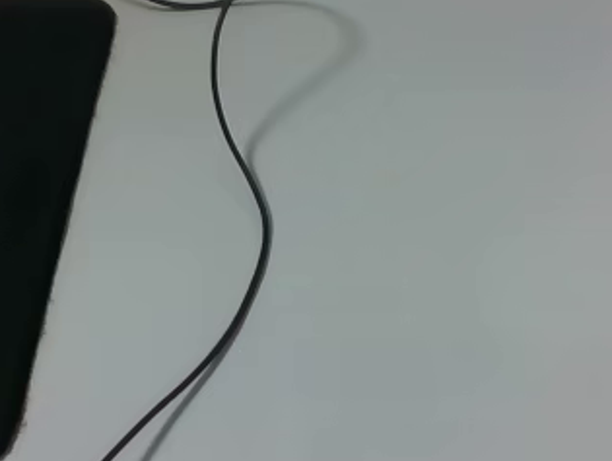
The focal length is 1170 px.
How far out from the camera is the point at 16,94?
51.6 cm

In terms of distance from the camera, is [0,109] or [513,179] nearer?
[513,179]

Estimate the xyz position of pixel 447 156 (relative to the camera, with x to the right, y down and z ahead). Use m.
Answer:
(0.058, -0.030, 0.484)

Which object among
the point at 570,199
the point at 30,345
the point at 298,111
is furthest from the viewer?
the point at 298,111

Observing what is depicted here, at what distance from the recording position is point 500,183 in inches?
18.65

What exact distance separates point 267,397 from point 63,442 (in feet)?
0.24

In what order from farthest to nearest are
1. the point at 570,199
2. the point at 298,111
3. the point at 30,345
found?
the point at 298,111 > the point at 570,199 > the point at 30,345

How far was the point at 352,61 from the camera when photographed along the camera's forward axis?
1.714 ft

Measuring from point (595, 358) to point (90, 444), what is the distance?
0.18m

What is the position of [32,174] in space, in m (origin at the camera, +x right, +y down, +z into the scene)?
(-0.114, -0.023, 0.485)

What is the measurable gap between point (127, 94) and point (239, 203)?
0.08m

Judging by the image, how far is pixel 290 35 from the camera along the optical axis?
535 millimetres

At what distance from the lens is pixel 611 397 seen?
1.341 feet

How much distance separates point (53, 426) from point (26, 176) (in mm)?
121

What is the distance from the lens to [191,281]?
449 millimetres

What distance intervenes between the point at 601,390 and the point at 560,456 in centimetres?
3.1

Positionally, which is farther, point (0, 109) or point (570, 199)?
point (0, 109)

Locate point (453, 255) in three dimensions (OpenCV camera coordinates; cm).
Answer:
(5.7, 1.0, 45.1)

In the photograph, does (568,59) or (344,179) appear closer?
(344,179)

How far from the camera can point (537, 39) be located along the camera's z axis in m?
0.53

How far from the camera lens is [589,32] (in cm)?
52.7

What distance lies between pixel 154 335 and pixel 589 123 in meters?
0.20

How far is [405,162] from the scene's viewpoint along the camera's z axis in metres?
0.48
